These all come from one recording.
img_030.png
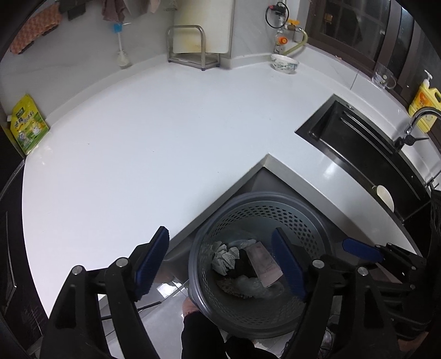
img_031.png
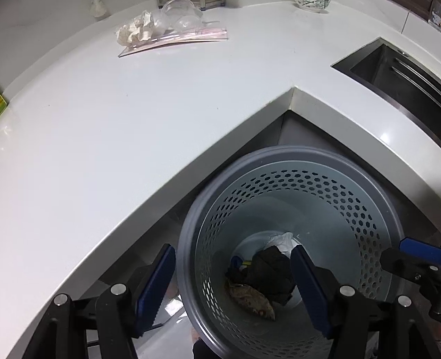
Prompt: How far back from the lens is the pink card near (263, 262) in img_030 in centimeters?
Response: 38.0

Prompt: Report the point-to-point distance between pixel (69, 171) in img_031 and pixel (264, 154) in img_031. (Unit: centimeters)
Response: 20.9

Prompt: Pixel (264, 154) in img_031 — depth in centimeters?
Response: 23.8

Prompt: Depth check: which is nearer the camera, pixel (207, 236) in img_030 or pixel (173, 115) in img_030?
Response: pixel (207, 236) in img_030

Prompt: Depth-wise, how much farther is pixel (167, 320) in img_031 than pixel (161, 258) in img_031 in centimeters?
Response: 64.2

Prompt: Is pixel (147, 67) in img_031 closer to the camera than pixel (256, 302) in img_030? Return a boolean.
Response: True

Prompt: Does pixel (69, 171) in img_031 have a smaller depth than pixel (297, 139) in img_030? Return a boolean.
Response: True

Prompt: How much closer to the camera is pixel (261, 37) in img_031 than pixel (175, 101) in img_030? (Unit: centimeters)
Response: 5.3

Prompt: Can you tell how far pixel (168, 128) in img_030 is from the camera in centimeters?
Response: 29.5

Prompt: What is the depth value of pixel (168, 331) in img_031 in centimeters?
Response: 71.7

